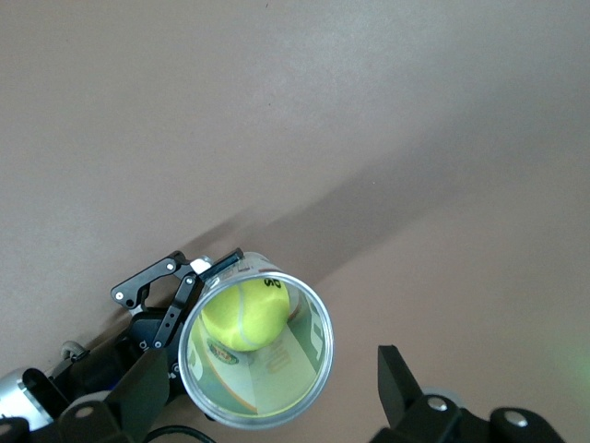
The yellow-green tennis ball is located 8 cm from the end effector's fingertips.
